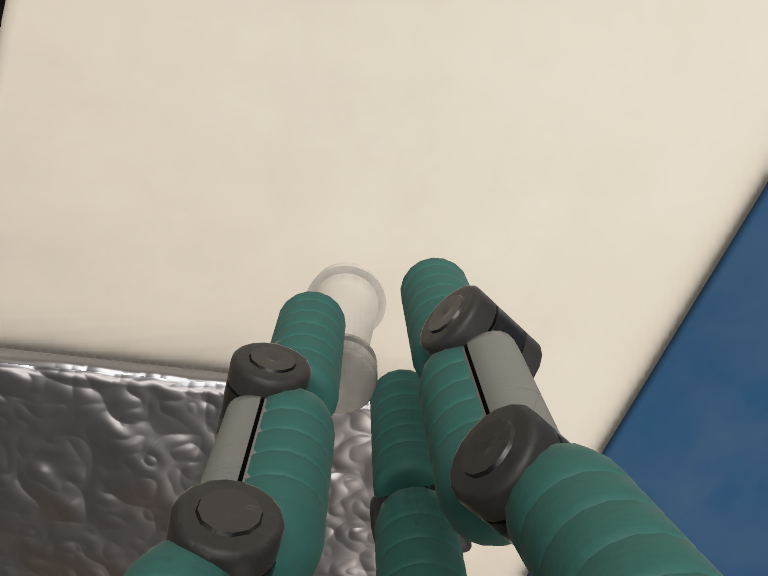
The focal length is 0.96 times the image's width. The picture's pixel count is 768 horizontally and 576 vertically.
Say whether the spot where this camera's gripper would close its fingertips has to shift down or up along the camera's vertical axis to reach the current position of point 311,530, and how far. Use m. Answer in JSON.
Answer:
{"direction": "down", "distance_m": 0.018}

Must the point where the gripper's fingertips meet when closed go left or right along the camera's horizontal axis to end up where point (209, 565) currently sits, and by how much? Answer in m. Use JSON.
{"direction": "left", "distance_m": 0.021}

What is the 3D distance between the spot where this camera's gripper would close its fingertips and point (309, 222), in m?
0.157

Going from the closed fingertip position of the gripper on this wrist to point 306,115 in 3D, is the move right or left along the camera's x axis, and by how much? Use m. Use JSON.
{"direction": "left", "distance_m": 0.031}

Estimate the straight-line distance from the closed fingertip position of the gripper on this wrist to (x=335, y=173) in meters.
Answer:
0.155

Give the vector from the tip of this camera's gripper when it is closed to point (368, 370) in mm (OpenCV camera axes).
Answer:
(-4, 4, 10)

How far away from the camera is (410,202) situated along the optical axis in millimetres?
312

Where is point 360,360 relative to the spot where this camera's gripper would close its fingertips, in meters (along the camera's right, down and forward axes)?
(-0.006, 0.001, 0.009)

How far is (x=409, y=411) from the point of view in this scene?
16.3cm

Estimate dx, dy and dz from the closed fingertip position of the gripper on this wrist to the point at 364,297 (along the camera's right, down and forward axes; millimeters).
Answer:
(-6, -13, 43)

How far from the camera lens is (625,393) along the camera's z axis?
0.352m

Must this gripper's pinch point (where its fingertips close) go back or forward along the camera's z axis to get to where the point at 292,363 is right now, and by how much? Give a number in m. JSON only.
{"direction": "back", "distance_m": 0.032}

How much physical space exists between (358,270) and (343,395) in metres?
0.050

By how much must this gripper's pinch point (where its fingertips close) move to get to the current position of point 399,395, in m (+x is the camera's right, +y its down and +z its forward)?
(0.003, 0.009, 0.003)

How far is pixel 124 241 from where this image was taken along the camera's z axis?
1.033 feet

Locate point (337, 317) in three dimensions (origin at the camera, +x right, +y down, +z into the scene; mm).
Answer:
(-10, 7, 166)

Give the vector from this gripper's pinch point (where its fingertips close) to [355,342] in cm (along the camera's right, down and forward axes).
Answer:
(-0.7, -0.3, 1.5)

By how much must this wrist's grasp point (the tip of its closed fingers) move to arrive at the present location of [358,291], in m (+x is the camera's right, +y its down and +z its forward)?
(-0.007, -0.015, 0.044)
